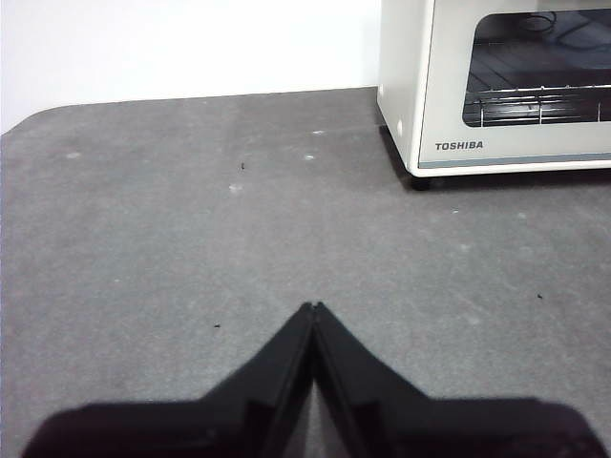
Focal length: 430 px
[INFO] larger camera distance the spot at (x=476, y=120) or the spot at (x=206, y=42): The spot at (x=206, y=42).
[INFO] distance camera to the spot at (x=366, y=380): 84 millimeters.
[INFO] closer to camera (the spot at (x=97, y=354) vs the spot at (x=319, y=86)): The spot at (x=97, y=354).
